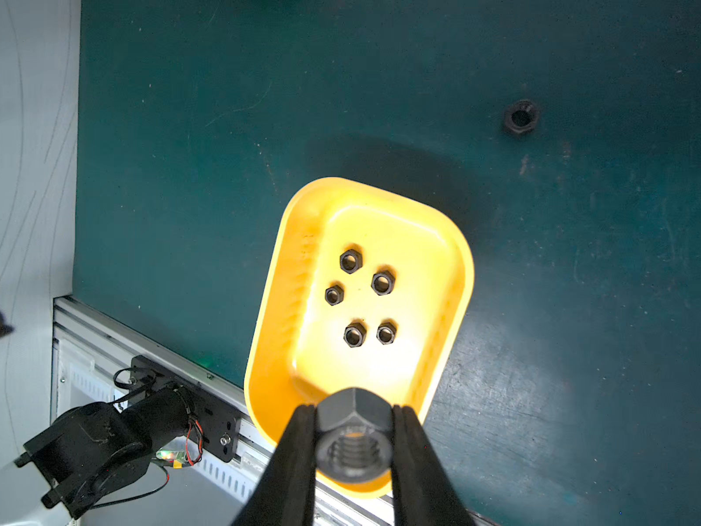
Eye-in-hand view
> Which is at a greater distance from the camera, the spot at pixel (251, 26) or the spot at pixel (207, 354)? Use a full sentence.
Measured from the camera, the farther of the spot at pixel (251, 26) and the spot at pixel (207, 354) is the spot at pixel (207, 354).
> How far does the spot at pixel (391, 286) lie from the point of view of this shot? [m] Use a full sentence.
By my estimate, the spot at pixel (391, 286) is 0.286 m from the camera.
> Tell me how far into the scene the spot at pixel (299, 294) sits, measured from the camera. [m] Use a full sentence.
The picture puts the spot at pixel (299, 294) at a depth of 0.321 m.
